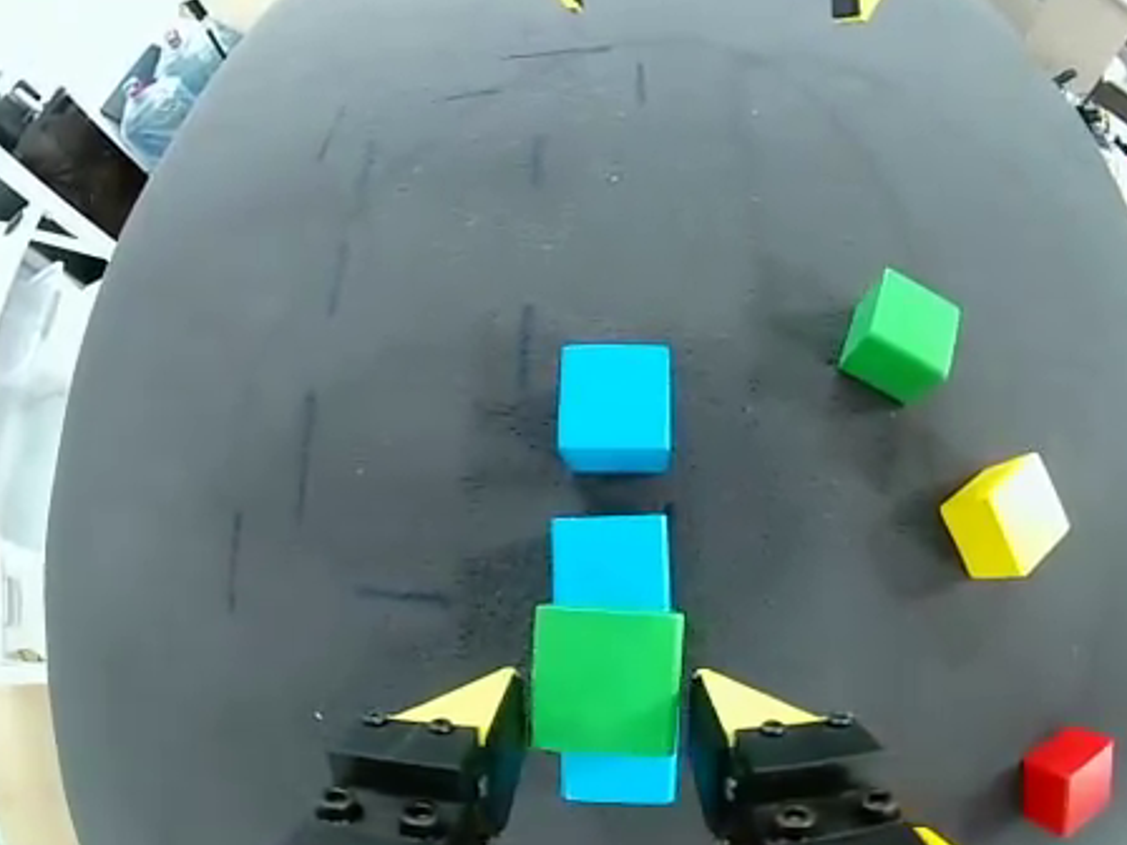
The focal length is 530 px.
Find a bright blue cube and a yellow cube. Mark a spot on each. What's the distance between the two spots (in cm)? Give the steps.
Bright blue cube: pixel (612, 383), depth ≈ 14.2 cm
Yellow cube: pixel (1002, 516), depth ≈ 12.8 cm
Gap across the image ≈ 12.5 cm
Depth gap = 14.2 - 12.8 = 1.4 cm
Straight-line distance = √(gap across the image² + depth gap²) = √(12.5² + 1.4²) = 12.6 cm
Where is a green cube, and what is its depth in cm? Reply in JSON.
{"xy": [607, 667], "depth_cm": 9.6}
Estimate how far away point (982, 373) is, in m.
0.17
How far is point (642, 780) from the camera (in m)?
0.12
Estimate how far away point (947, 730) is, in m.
0.14
